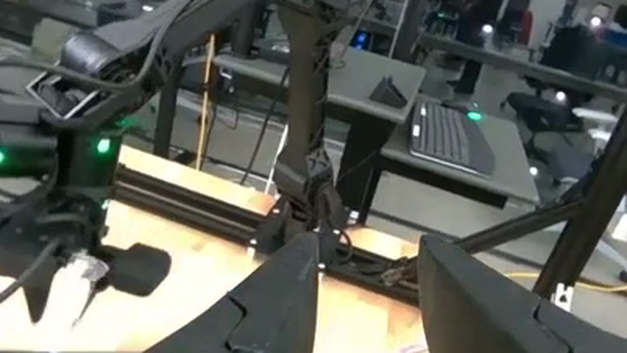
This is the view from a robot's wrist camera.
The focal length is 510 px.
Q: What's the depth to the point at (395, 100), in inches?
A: 45.5 in
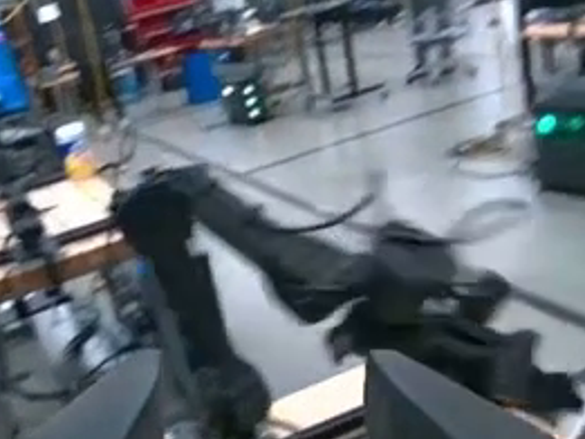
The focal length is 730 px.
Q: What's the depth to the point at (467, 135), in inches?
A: 206.9 in
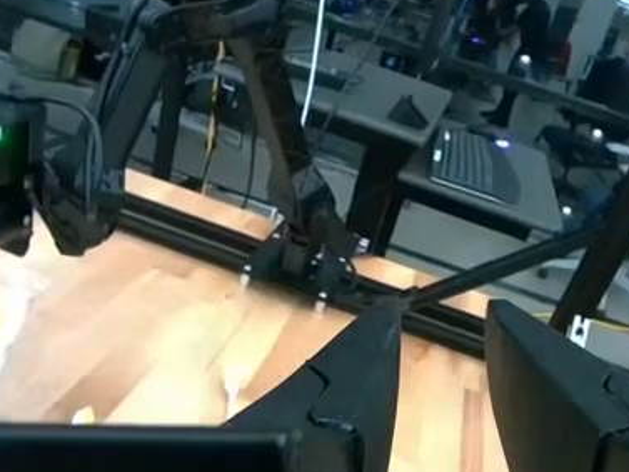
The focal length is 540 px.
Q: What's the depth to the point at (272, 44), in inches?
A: 20.7 in
